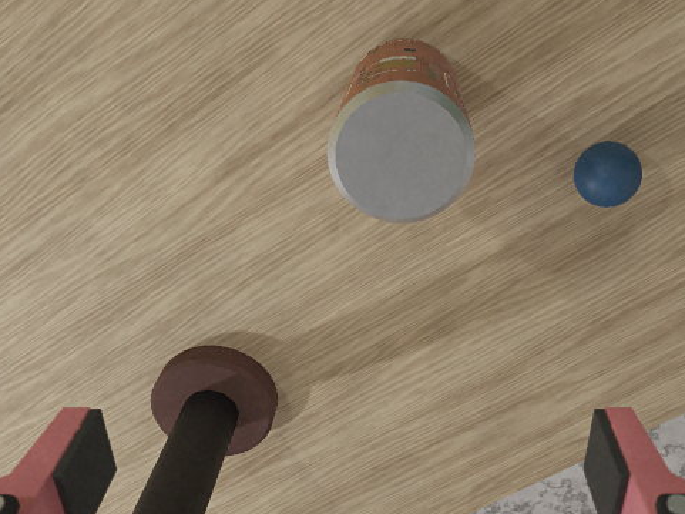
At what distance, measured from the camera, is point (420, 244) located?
445mm

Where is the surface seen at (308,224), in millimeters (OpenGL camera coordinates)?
(-22, 22, -447)

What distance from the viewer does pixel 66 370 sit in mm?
521

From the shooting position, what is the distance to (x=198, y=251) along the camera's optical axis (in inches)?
18.28

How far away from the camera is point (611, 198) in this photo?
1.241 ft

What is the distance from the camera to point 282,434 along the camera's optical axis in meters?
0.531

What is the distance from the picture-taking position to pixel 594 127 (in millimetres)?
398

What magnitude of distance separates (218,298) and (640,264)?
0.954 feet

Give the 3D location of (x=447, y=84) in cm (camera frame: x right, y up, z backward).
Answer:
(4.9, 8.0, -30.8)

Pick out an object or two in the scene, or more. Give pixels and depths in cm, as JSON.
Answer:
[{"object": "can", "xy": [402, 134], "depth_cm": 28.8}, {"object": "ball", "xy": [607, 174], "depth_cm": 37.2}]

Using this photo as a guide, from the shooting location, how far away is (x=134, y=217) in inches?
18.01

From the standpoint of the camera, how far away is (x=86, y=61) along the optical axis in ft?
1.357
